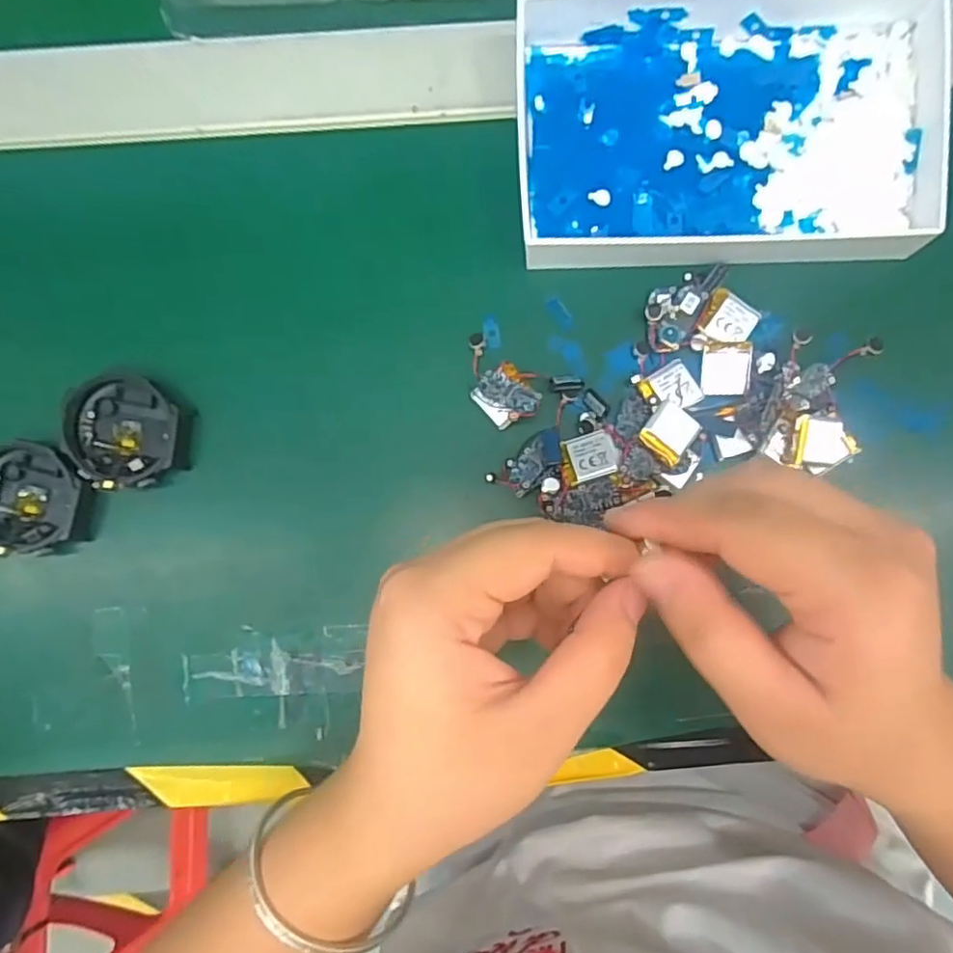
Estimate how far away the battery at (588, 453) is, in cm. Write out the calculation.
Opposite edges: (569, 466), (619, 448)
Real span ~ 2.3 cm
Apparent span = sqrt((619 - 569)**2 + (466 - 448)**2) = 53 px
Focal length ~ 610 px
Depth = focal length * real span / apparent span = 610 * 2.3 / 53 = 26.5 cm
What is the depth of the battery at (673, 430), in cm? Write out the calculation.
Opposite edges: (685, 410), (653, 455)
Real span ~ 2.4 cm
Apparent span = sqrt((685 - 653)**2 + (455 - 410)**2) = 55 px
Depth = focal length * real span / apparent span = 610 * 2.4 / 55 = 26.6 cm
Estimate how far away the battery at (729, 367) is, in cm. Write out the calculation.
Opposite edges: (700, 370), (751, 370)
Real span ~ 2.3 cm
Apparent span = 751 - 700 = 51 px
Depth = focal length * real span / apparent span = 610 * 2.3 / 51 = 27.5 cm
